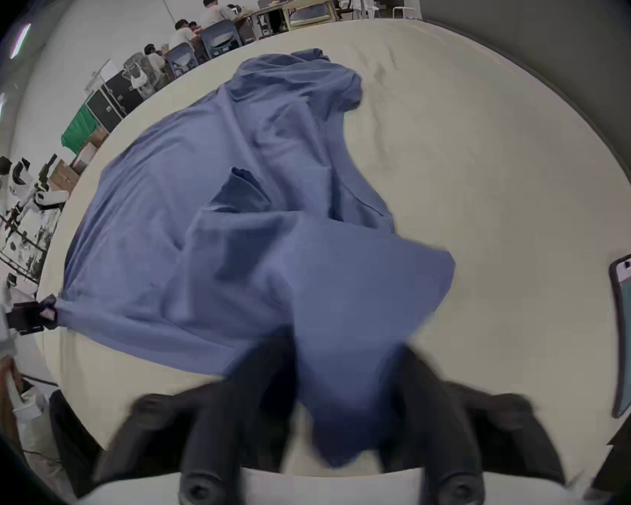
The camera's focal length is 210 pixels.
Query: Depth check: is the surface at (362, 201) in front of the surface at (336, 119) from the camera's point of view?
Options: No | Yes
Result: Yes
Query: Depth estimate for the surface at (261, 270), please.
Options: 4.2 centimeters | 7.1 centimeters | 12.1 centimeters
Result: 12.1 centimeters
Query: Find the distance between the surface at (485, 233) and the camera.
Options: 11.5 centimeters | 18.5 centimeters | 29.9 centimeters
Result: 11.5 centimeters
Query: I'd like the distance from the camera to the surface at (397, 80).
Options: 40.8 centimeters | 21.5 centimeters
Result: 21.5 centimeters
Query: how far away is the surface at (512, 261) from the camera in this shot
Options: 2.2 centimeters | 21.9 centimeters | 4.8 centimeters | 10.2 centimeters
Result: 10.2 centimeters
